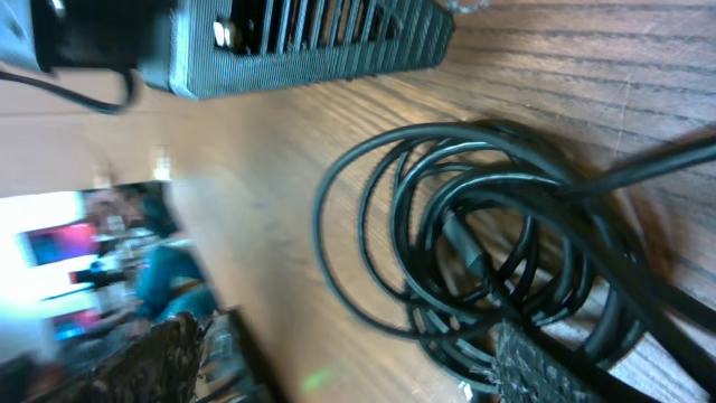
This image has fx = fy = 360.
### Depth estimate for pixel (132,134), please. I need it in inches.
About 27.4 in

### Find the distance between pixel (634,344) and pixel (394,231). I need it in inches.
About 3.8 in

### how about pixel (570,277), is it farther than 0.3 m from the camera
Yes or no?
No

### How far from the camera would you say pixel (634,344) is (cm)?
About 11.2 cm

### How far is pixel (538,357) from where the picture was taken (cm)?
About 7.4 cm

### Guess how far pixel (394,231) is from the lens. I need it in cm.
About 17.5 cm

